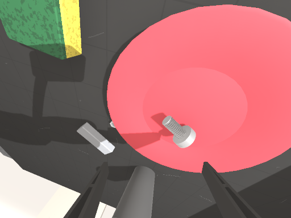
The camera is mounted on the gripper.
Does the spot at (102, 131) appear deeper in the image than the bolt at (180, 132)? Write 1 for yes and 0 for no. 1
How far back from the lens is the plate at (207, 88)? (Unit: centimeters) 13.4 cm
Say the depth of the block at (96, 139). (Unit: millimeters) 234 mm
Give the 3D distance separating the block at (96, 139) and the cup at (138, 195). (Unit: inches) 5.3 in
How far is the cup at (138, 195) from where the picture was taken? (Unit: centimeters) 22.1 cm
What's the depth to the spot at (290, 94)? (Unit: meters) 0.108 m
